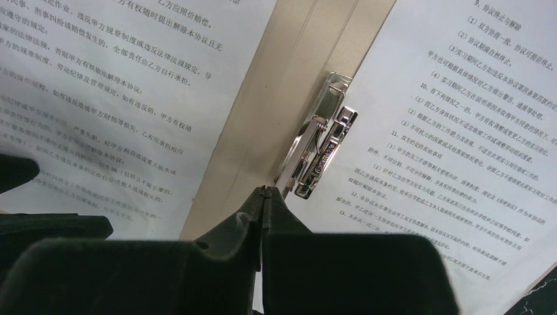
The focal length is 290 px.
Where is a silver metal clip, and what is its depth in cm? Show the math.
Pixel: (331, 117)
Edge pixels: (293, 189), (351, 79)
Size in the image = sqrt((351 - 293)^2 + (189 - 79)^2) = 124 px
Real size: about 8.1 cm
Distance = focal length * real size / size in the image = 290 * 8.1 / 124 = 18.9 cm
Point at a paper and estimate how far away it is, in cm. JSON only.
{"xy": [122, 70], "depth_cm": 17.0}
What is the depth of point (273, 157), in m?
0.190
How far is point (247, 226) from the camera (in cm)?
9.0
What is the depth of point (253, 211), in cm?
10.5
